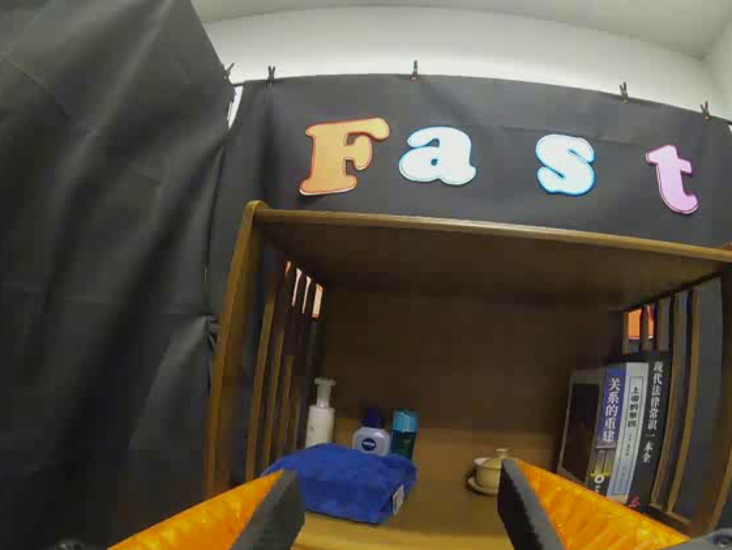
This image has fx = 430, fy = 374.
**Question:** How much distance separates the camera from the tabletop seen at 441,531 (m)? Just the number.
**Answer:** 0.432

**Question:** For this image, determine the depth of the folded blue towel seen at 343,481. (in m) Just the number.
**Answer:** 0.478

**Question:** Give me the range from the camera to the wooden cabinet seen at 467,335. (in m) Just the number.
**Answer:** 0.754

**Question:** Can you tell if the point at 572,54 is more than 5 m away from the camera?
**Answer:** No.

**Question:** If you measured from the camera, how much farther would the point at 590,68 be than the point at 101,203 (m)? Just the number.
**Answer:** 1.093

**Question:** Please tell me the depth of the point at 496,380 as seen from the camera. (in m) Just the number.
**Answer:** 0.719

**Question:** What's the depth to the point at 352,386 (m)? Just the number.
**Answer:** 0.769

